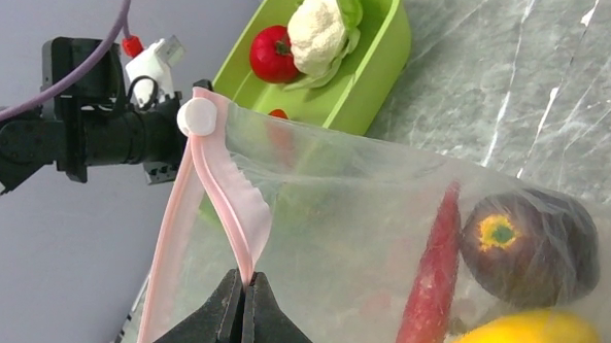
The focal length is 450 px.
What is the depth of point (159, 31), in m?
0.740
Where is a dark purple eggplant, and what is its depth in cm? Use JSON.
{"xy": [530, 245], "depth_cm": 27.4}
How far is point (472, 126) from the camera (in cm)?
44.5
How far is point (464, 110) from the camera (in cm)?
45.8
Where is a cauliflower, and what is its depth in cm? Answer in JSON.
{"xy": [317, 30], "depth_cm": 55.2}
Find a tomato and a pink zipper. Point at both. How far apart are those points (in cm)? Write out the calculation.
Tomato: at (269, 53), depth ≈ 62.8 cm
Pink zipper: at (215, 184), depth ≈ 17.6 cm
Difference across the image ≈ 22.6 cm
Depth difference = 62.8 − 17.6 = 45.2 cm
Distance = √(difference across the image² + depth difference²) = √(22.6² + 45.2²) = 50.5 cm
